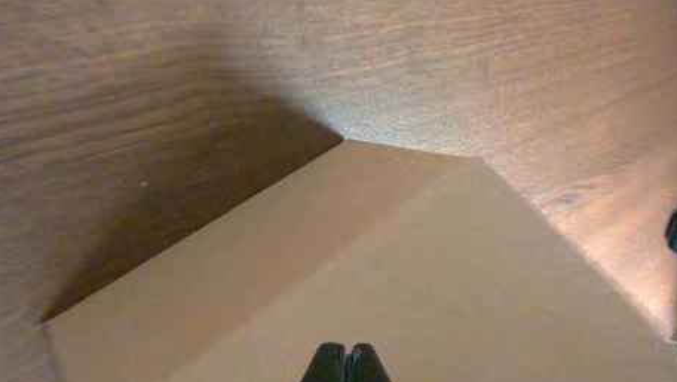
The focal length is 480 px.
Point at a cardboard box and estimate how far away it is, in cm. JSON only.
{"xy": [389, 251], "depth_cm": 19.4}
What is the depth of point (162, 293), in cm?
21.0
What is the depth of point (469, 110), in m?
0.380
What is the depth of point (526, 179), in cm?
45.0
